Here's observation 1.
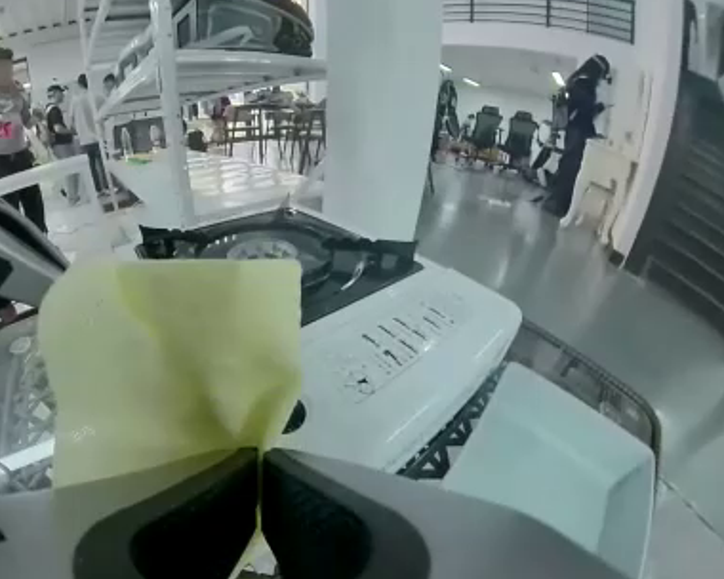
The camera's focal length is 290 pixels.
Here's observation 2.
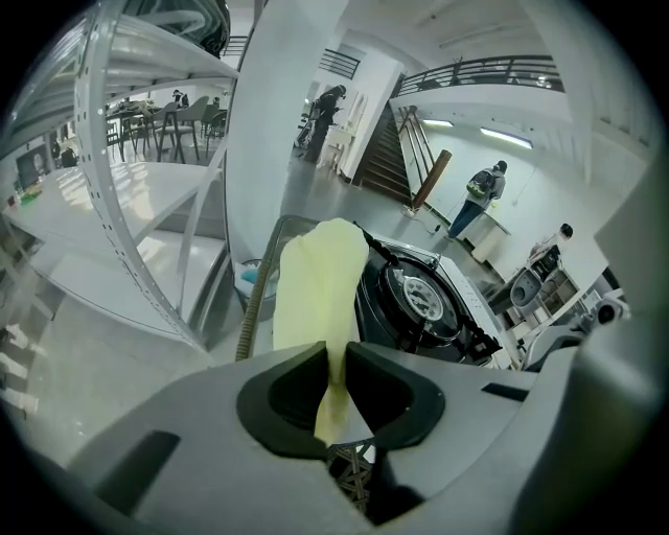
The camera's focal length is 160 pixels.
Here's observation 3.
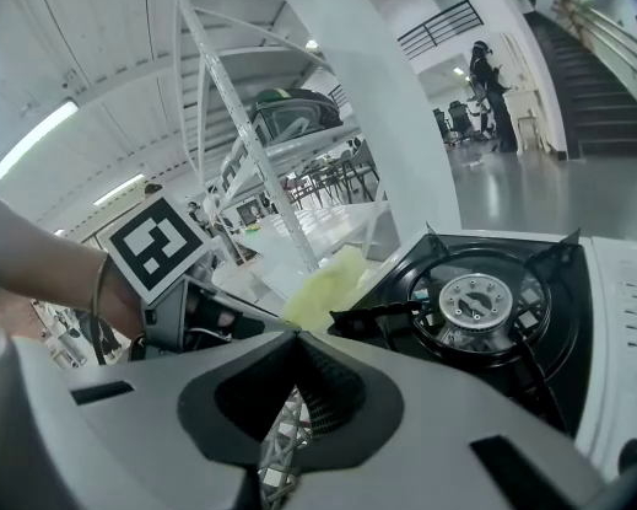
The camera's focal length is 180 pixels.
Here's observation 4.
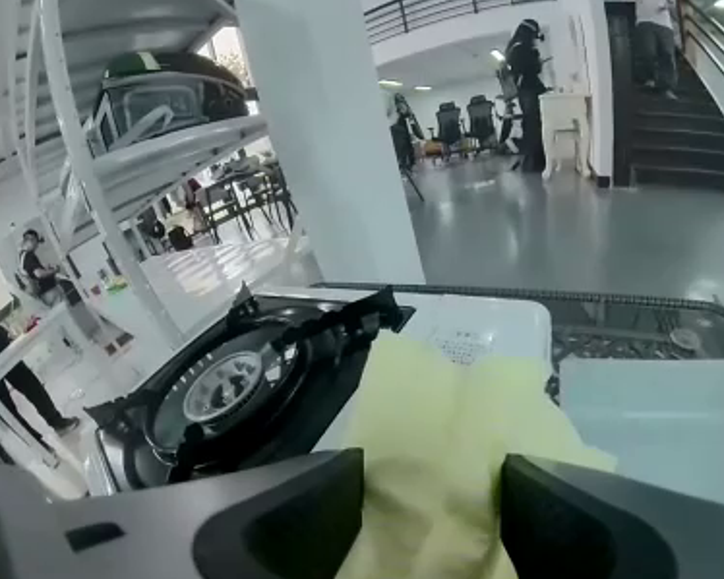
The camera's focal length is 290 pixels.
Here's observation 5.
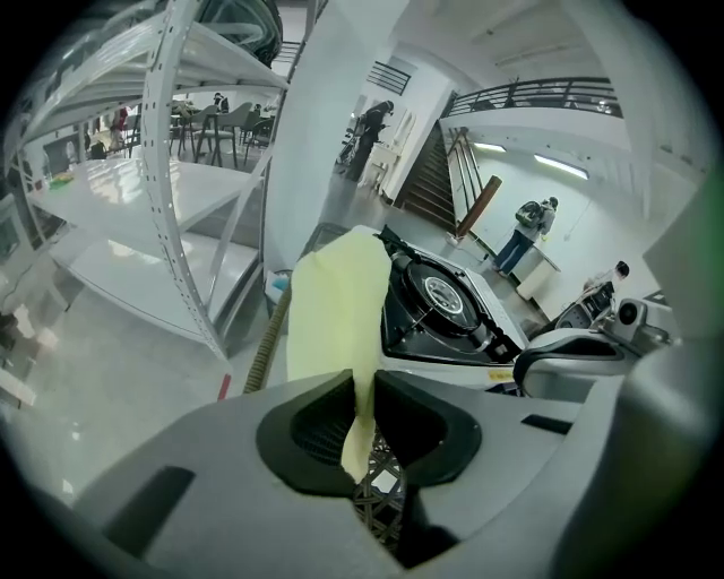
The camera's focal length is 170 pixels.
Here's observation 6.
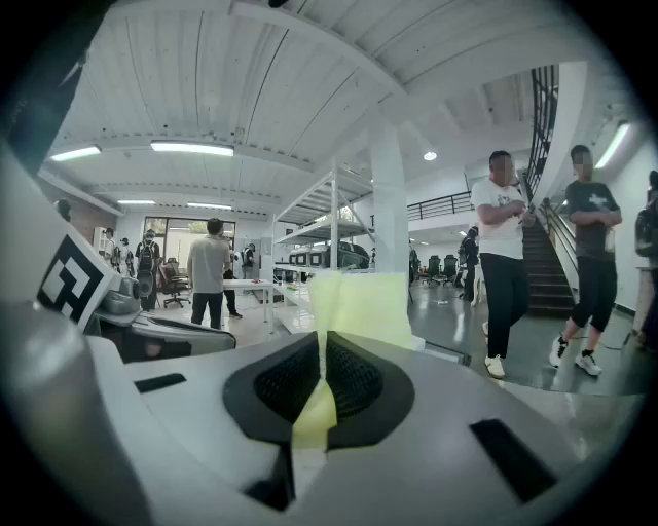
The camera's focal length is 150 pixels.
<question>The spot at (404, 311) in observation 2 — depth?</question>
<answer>about 0.153 m</answer>
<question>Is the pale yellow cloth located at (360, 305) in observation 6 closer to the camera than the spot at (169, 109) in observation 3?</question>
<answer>yes</answer>
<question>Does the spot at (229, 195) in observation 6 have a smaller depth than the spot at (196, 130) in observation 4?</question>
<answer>no</answer>
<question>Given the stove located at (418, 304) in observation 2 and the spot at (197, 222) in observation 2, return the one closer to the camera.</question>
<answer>the stove located at (418, 304) in observation 2</answer>
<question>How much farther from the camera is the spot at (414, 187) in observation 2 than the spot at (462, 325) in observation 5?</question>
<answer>2.657 m</answer>
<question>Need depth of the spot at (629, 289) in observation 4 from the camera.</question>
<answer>about 0.988 m</answer>
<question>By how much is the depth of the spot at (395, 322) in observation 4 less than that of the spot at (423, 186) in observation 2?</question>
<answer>2.338 m</answer>
